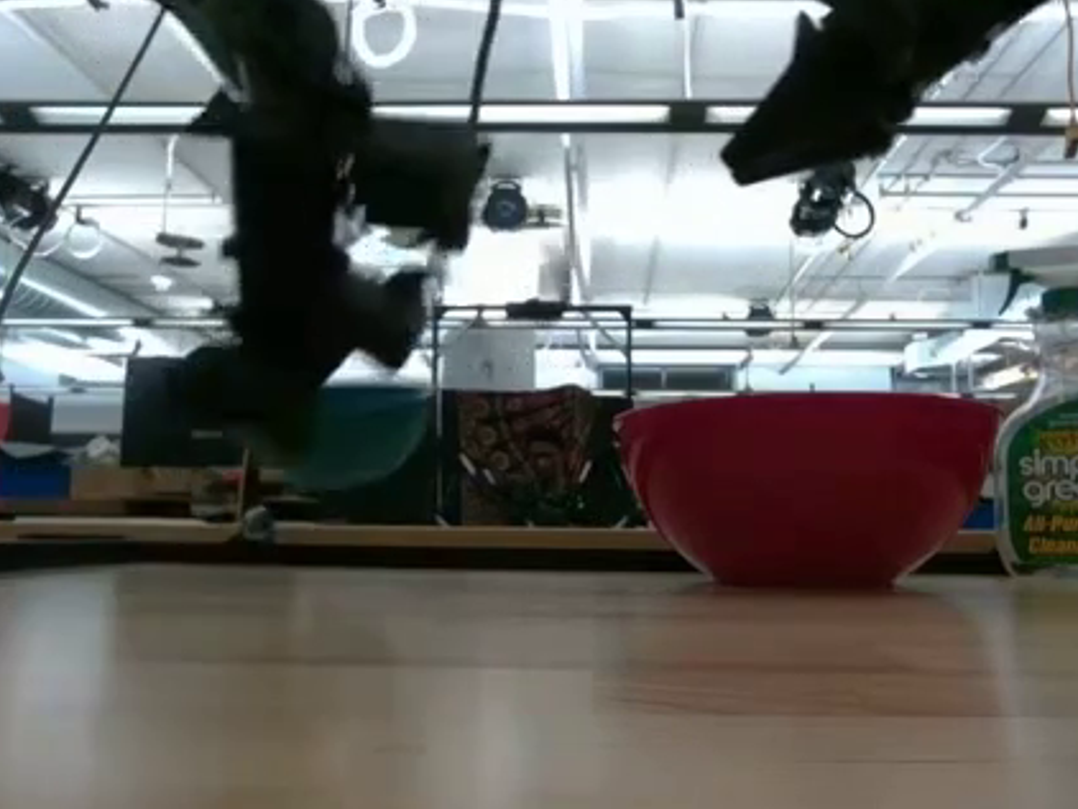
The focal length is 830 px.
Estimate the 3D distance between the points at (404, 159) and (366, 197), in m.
0.030
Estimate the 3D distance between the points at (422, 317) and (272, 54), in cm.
15.8
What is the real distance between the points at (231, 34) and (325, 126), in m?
0.079
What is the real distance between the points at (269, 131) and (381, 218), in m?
0.070
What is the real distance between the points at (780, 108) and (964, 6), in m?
0.097
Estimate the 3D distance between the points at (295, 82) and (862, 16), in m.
0.290
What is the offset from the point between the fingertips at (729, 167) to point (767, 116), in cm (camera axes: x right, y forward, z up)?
1.3, -4.0, 1.3
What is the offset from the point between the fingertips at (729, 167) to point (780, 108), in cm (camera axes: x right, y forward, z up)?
1.9, -4.3, 1.6
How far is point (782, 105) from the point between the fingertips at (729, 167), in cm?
5.1
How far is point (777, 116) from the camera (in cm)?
42.8
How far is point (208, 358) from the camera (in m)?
0.441
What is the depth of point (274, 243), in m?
0.456
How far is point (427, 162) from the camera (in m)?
0.459
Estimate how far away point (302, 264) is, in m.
0.464
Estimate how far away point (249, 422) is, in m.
0.436
